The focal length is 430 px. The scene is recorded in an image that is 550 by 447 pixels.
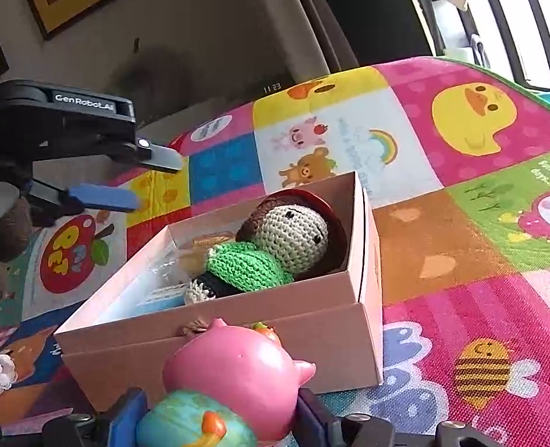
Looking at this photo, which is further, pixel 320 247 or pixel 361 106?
pixel 361 106

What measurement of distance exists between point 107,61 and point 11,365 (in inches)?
52.24

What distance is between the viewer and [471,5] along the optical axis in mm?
3143

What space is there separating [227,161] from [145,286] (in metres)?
0.265

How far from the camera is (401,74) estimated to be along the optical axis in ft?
1.879

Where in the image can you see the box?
(368, 273)

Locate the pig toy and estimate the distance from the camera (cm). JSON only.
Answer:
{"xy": [227, 401], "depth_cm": 10.5}

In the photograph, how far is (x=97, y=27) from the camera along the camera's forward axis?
4.530ft

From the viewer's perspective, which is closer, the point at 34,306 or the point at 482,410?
the point at 482,410

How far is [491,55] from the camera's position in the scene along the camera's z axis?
3247 mm

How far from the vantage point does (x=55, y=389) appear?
1.048 feet

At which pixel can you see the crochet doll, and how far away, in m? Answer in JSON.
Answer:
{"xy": [262, 247], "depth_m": 0.299}

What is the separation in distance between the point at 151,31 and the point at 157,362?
4.631 ft

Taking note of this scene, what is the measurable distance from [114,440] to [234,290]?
0.188 m

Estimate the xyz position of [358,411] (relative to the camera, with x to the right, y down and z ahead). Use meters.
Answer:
(0.044, 0.092, 0.200)

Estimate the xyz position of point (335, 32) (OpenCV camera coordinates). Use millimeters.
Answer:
(149, -445, 933)

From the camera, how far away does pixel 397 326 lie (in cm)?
25.6

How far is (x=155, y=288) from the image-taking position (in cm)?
36.4

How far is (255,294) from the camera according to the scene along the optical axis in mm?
210

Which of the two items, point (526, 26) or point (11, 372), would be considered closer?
point (11, 372)
